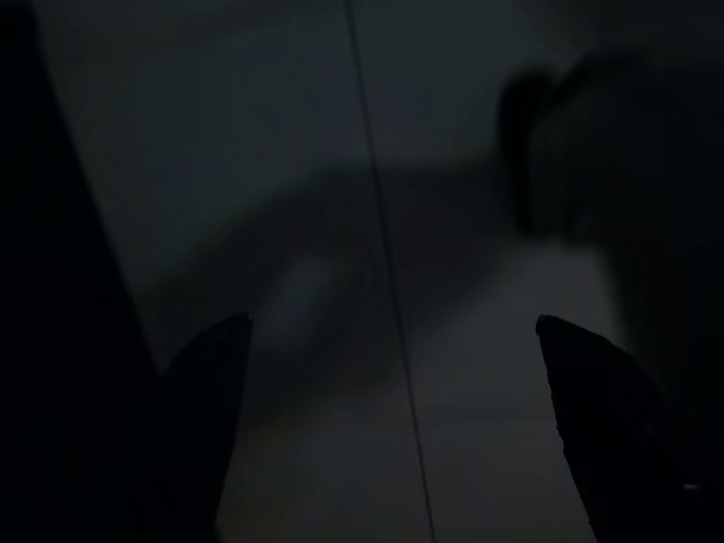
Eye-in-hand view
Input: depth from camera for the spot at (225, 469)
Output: The camera is 8.9 centimeters from the spot at (225, 469).
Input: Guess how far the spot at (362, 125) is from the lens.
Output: It's about 53.8 centimeters away.
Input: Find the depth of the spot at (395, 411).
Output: 67.3 centimeters from the camera.
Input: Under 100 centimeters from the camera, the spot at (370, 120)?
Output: Yes
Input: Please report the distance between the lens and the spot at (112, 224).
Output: I'd say 63.1 centimeters.
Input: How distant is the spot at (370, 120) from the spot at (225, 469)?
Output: Somewhere around 49.3 centimeters.
